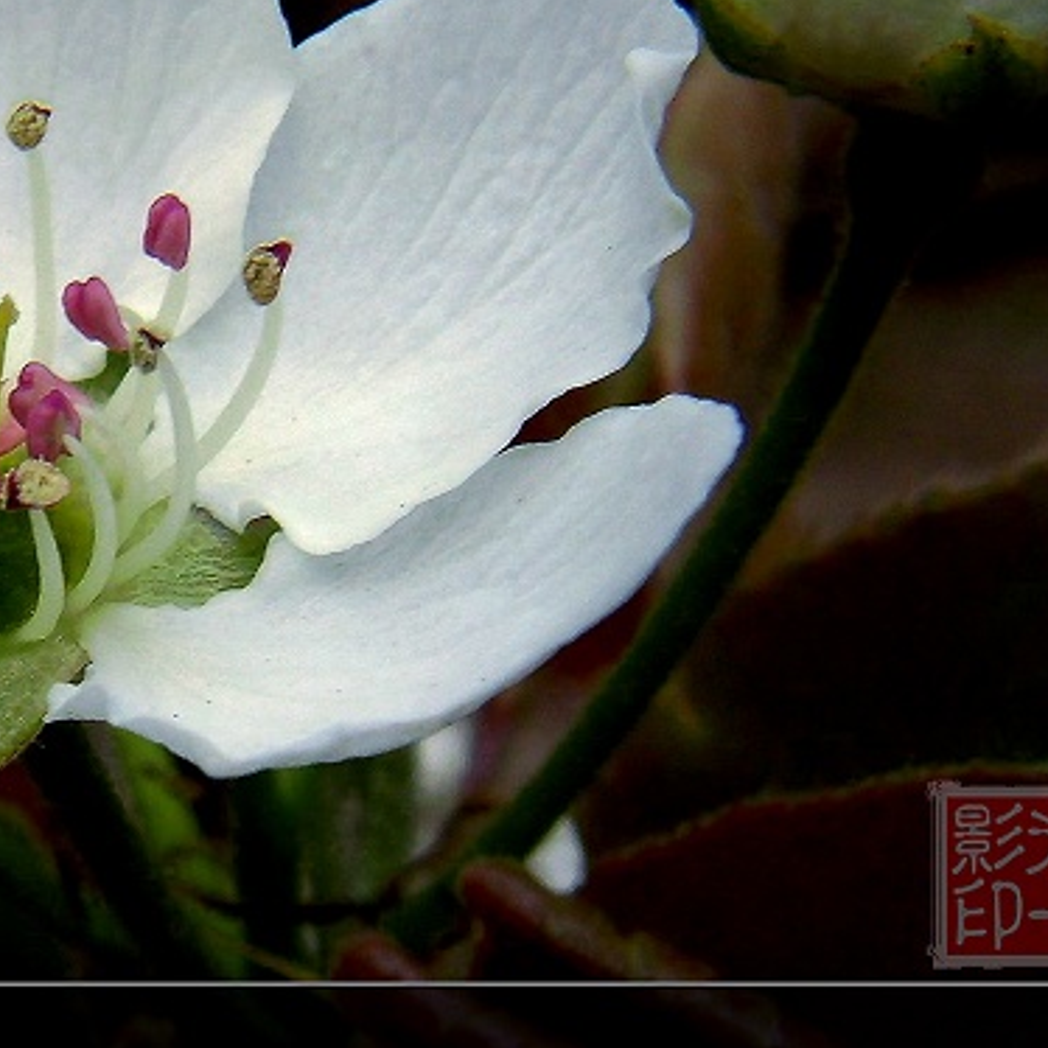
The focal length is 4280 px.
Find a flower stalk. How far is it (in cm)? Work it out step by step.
Position in the image: (755, 480)
Endpoints: (418, 951), (948, 127)
Size in pixels = √((948 − 418)² + (951 − 127)²) = 980 px
Actual size ≈ 2.0 cm
Distance = focal length × actual size ÷ size in pixels = 4280 × 2.0 ÷ 980 = 8.7 cm
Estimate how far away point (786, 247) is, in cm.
10.9
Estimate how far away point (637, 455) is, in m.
0.078
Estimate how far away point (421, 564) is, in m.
0.083
